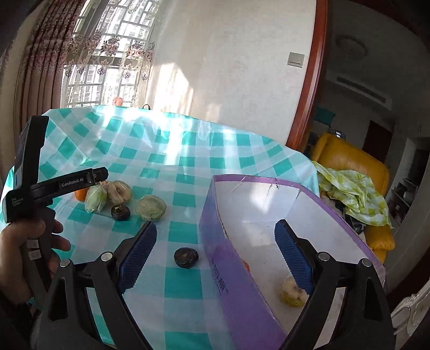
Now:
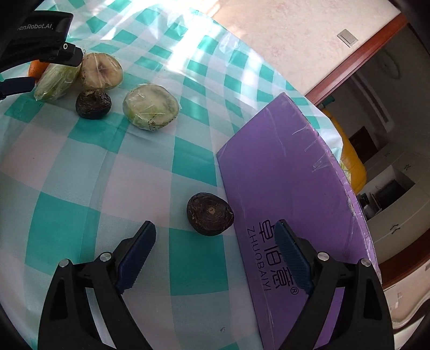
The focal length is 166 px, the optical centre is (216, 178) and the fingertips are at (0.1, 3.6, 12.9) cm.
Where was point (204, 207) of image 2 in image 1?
[181, 254]
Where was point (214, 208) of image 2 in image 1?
[186, 253]
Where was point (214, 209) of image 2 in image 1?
[186, 254]
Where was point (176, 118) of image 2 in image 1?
[166, 211]
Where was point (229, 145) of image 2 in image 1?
[202, 216]
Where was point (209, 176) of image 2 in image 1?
[193, 238]
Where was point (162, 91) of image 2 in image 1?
[154, 198]
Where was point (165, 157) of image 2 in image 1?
[164, 234]
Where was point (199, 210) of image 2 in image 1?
[178, 255]
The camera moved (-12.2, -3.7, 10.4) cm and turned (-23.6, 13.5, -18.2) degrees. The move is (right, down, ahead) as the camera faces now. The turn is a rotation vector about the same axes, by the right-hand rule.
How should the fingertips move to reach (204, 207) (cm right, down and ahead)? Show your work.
In image 1: (181, 254)
Lens distortion: too large to triangulate
Depth by eye ≈ 13.7 cm
Right of the camera = (x − centre x) × depth ÷ focal length = (204 − 216) × 13.7 ÷ 166 = -1.0 cm
Down from the camera = (y − centre y) × depth ÷ focal length = (207 − 178) × 13.7 ÷ 166 = 2.4 cm
From the fingertips = (right, down, depth) − fingertips = (-1.0, 2.4, 13.7) − (0.1, 3.6, 12.9) = (-1.1, -1.2, 0.8) cm
Between the fingers? maybe
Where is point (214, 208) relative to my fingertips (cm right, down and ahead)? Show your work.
In image 1: (186, 253)
Lens distortion: too large to triangulate
Depth by eye ≈ 14.0 cm
Right of the camera = (x − centre x) × depth ÷ focal length = (214 − 216) × 14.0 ÷ 166 = -0.2 cm
Down from the camera = (y − centre y) × depth ÷ focal length = (208 − 178) × 14.0 ÷ 166 = 2.5 cm
From the fingertips = (right, down, depth) − fingertips = (-0.2, 2.5, 14.0) − (0.1, 3.6, 12.9) = (-0.3, -1.1, 1.1) cm
Between the fingers? maybe
